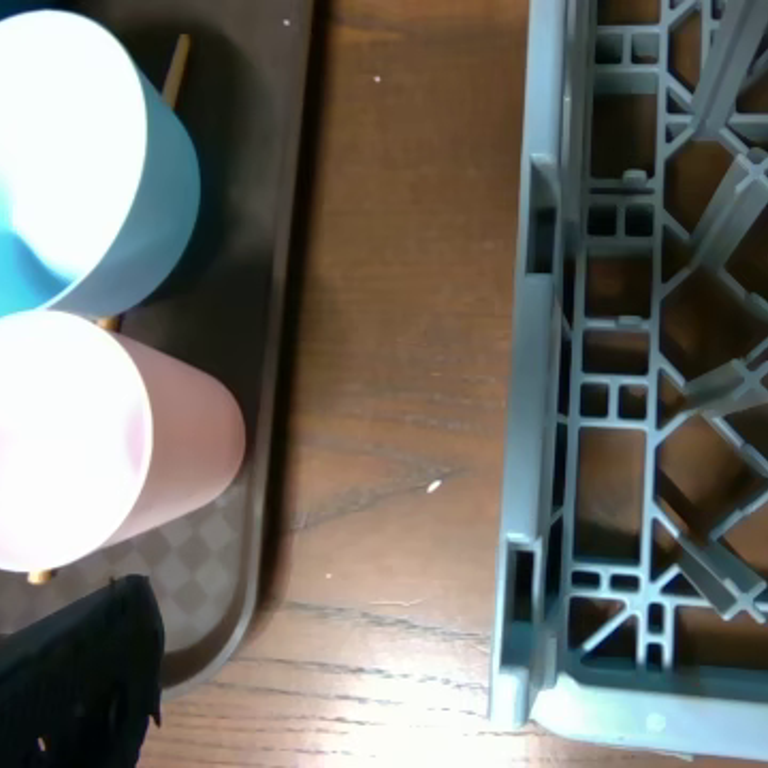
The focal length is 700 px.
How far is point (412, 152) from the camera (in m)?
0.285
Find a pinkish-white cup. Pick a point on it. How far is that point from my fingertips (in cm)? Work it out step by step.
Where the fingertips would meet: pixel (486, 634), depth ≈ 9.5 cm
Pinkish-white cup: pixel (80, 434), depth ≈ 25.3 cm
Forward = object depth - fingertip depth = 25.3 - 9.5 = 15.8 cm
Right of the fingertips ≈ -15.0 cm
Down from the fingertips ≈ -1.5 cm
Total distance = sqrt(forward^2 + right^2 + down^2) = sqrt(15.8^2 + (-15.0)^2 + (-1.5)^2) = 21.8 cm
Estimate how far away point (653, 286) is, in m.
0.253
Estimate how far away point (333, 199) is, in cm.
28.8
